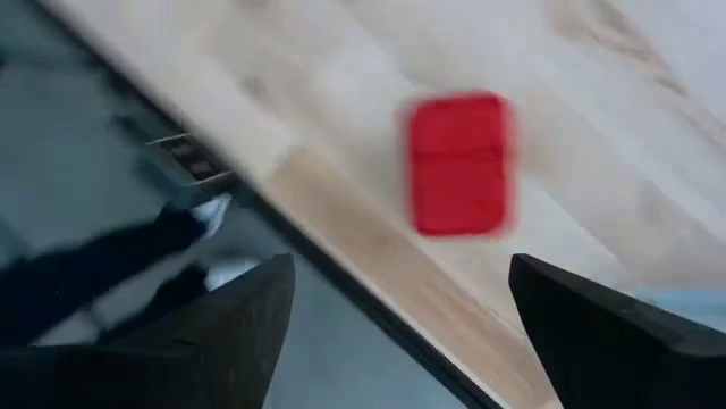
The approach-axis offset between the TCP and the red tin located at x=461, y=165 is 65 millimetres.
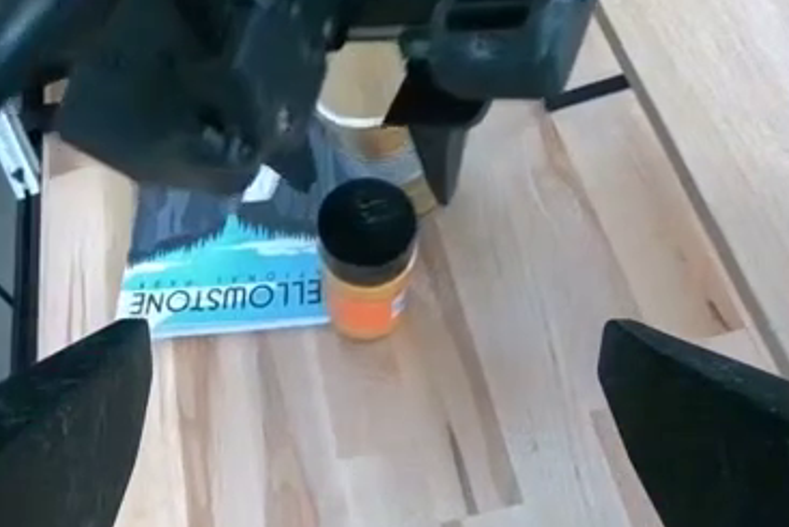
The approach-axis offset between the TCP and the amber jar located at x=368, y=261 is 181 millimetres.
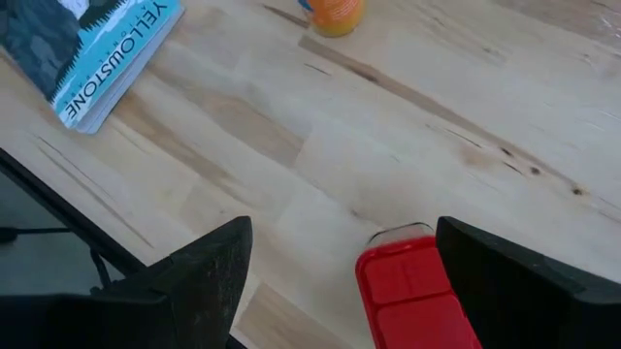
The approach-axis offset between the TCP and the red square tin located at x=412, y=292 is 22 millimetres.
